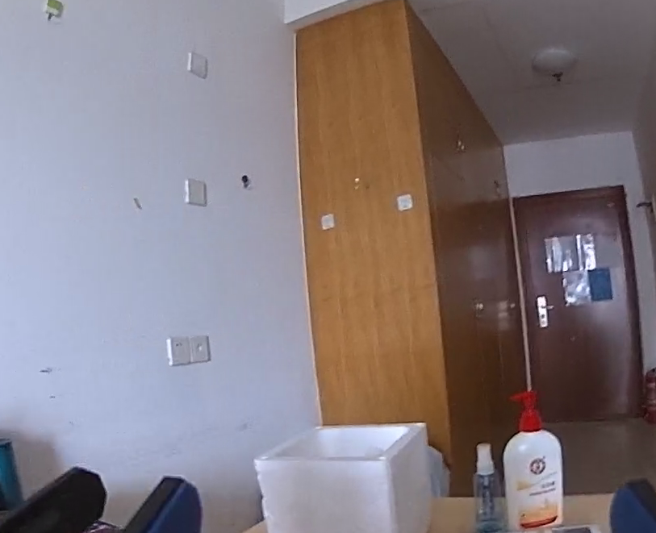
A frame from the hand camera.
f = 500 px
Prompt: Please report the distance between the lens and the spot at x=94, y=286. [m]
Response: 1.248

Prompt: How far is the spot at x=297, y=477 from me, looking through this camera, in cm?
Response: 52.6

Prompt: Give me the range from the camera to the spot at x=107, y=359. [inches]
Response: 49.0

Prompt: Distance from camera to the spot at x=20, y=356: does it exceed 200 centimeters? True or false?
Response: false

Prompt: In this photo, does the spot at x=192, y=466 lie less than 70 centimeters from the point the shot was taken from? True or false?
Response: false

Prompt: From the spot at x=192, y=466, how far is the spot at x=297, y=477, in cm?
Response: 105.8

